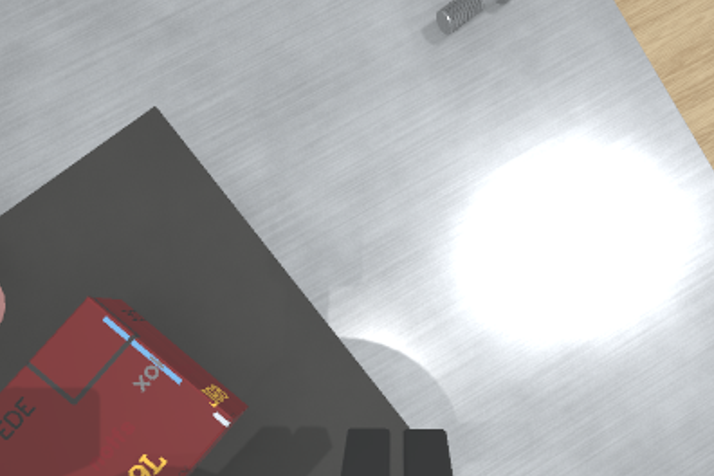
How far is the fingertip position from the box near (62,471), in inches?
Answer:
roughly 4.4 in
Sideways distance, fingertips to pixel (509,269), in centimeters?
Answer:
right: 4.6 cm
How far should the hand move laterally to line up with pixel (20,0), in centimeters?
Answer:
left: 15.0 cm
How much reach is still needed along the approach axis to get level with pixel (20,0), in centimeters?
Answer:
roughly 11.1 cm
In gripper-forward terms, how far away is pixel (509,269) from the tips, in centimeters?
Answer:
roughly 8.4 cm
